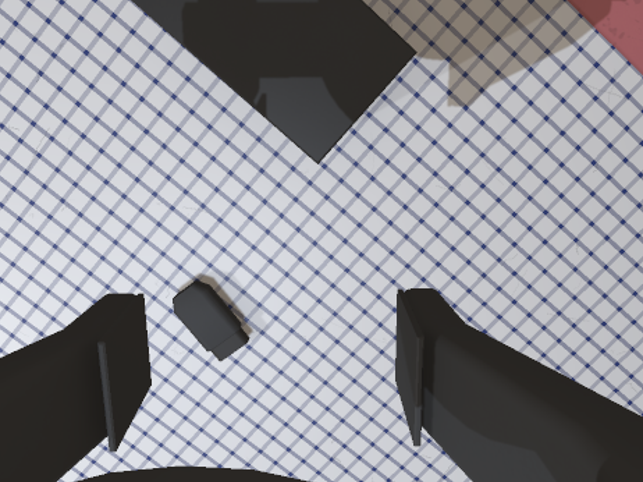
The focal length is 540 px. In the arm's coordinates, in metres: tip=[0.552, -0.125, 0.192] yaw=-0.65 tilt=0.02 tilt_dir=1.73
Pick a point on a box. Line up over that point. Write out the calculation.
Box: pixel (269, 17)
Spot straight below the gripper: (297, 211)
Gap right in the picture ≈ -0.004 m
Gap up in the picture ≈ 0.081 m
Picture right, in the arm's axes = (cos(yaw), sin(yaw)) = (cos(-0.65), sin(-0.65)) = (0.796, -0.605)
Picture up, in the arm's axes = (-sin(yaw), cos(yaw)) = (0.605, 0.796)
Move = gap right × picture right + gap up × picture up = -0.004 × (0.796, -0.605) + 0.081 × (0.605, 0.796) = (0.046, 0.067) m
Target = tip + move = (0.552, -0.125) + (0.046, 0.067) = (0.598, -0.058) m
Distance to move = √(0.046² + 0.067²) = 0.081 m
Lined up before moving (within 0.02 m)? 0.081 ≥ 0.02, so no
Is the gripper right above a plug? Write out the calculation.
Plug: pixel (209, 319)
Spot straight below the gripper: (297, 211)
Gap right in the picture ≈ -0.045 m
Gap up in the picture ≈ -0.052 m
Picture right, in the arm's axes = (cos(yaw), sin(yaw)) = (cos(-0.65), sin(-0.65)) = (0.796, -0.605)
Picture up, in the arm's axes = (-sin(yaw), cos(yaw)) = (0.605, 0.796)
Move = gap right × picture right + gap up × picture up = -0.045 × (0.796, -0.605) + (-0.052) × (0.605, 0.796) = (-0.067, -0.014) m
Target = tip + move = (0.552, -0.125) + (-0.067, -0.014) = (0.485, -0.139) m
Distance to move = √((-0.067)² + (-0.014)²) = 0.068 m
Lined up (within 0.02 m)? 0.068 ≥ 0.02, so no
